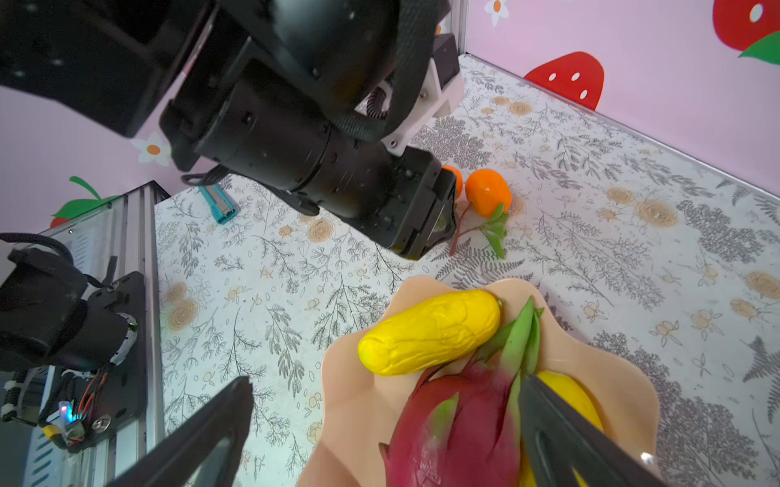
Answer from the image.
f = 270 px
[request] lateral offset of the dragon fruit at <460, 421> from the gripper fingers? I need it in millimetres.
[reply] 50 millimetres to the right
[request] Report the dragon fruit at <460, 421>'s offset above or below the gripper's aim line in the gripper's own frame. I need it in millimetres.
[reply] 94 millimetres down
